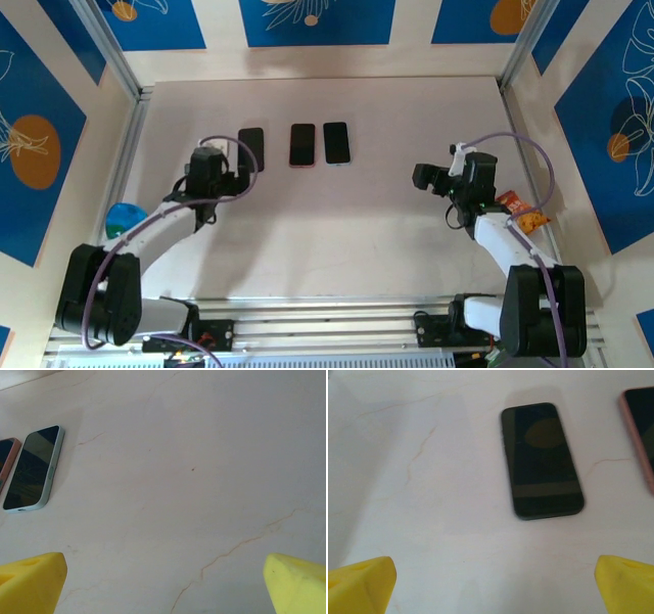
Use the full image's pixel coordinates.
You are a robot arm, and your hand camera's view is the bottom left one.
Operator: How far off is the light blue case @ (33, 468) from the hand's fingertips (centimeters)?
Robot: Roughly 29.7 centimeters.
